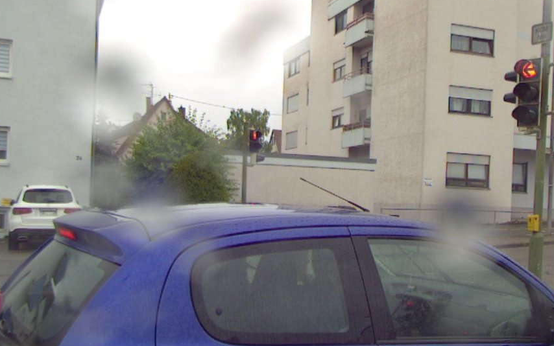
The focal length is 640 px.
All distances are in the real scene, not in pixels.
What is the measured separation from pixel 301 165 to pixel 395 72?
13.3 metres

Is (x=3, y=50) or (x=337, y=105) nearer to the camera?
(x=3, y=50)

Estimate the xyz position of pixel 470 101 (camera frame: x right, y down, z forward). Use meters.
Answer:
(9.24, -3.29, 30.94)

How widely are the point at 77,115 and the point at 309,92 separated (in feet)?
75.7

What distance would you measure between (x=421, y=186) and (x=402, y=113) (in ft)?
12.1

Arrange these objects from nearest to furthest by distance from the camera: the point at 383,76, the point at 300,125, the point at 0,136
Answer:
the point at 0,136 < the point at 383,76 < the point at 300,125

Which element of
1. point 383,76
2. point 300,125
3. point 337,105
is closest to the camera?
point 383,76

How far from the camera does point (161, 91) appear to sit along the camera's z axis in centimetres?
6402

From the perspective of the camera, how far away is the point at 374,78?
3376cm

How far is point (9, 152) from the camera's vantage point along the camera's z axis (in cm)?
1986

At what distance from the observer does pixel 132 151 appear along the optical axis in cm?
1848

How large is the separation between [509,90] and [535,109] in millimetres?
418

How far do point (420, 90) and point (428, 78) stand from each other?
66 centimetres

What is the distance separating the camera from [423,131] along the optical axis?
29.6 metres

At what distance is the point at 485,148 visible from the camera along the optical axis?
3074cm

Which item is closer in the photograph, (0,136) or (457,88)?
(0,136)

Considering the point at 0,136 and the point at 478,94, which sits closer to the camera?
the point at 0,136

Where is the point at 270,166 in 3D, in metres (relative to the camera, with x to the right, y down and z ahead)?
(-0.20, -0.20, 19.86)

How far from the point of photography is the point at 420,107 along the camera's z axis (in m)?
29.6

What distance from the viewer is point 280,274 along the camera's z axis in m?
3.18

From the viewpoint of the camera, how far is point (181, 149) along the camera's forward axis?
17.8 metres

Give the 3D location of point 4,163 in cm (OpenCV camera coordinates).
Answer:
(-848, -29, 1979)

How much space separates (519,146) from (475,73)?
5.54m
